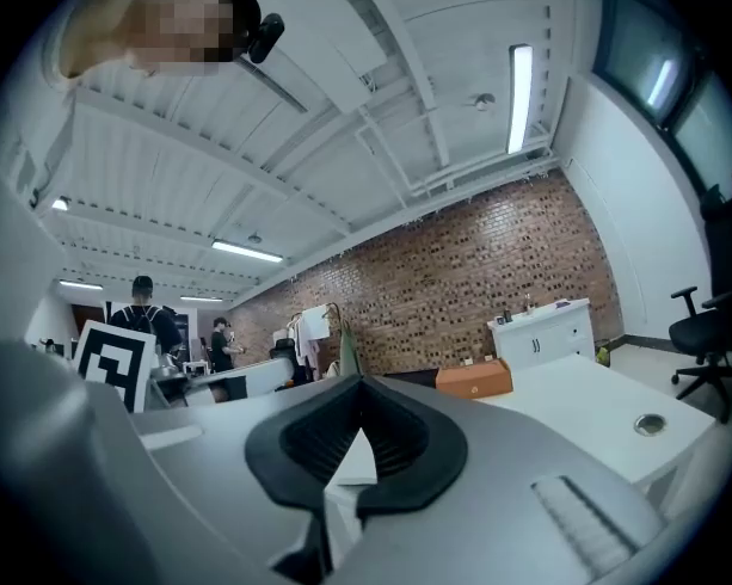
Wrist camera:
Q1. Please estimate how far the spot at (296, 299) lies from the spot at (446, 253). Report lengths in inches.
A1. 113.8 inches

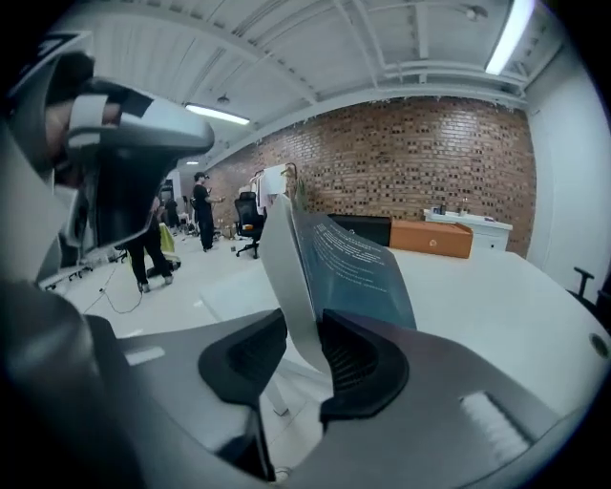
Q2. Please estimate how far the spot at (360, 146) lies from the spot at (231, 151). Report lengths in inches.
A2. 143.7 inches

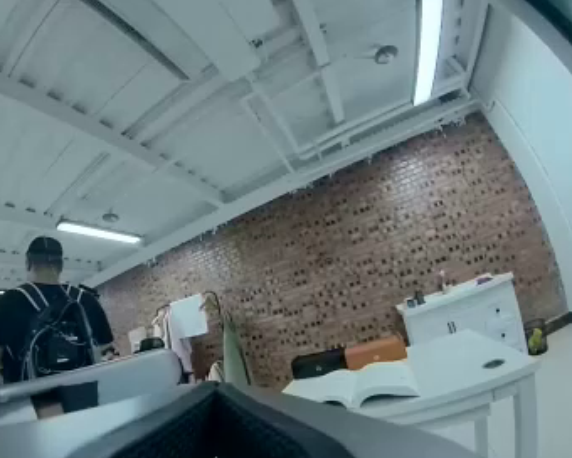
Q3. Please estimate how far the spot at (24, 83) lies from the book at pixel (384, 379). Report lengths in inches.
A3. 100.7 inches

